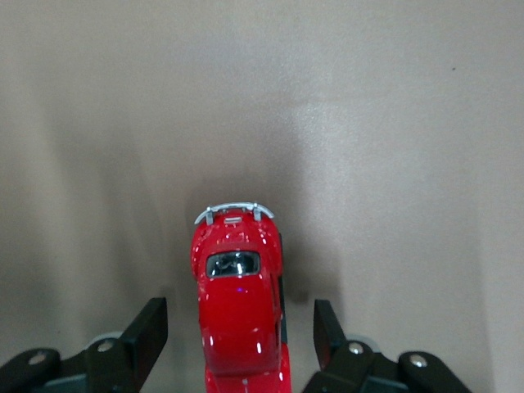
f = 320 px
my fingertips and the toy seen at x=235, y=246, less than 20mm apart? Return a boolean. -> false
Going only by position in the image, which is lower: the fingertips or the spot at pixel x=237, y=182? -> the fingertips
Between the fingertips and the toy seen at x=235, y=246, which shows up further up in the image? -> the toy seen at x=235, y=246
